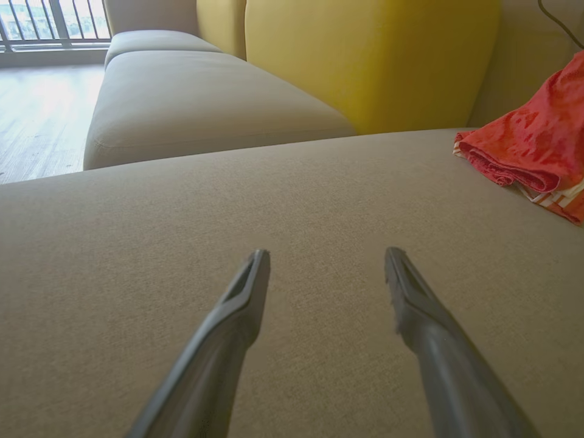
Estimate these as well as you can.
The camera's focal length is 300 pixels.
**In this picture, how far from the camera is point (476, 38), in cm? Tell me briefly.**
Along the camera's viewing axis, point (476, 38) is 63.2 centimeters out.

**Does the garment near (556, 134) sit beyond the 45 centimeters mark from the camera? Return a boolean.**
False

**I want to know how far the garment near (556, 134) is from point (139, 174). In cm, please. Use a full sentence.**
In the real scene, the garment near (556, 134) and point (139, 174) are separated by 48.0 centimeters, point to point.

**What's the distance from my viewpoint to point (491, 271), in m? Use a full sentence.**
In this image, the depth of point (491, 271) is roughly 0.223 meters.

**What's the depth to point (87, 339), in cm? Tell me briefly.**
Along the camera's viewing axis, point (87, 339) is 17.5 centimeters out.

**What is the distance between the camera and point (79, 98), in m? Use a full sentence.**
The estimated depth of point (79, 98) from the camera is 1.984 meters.

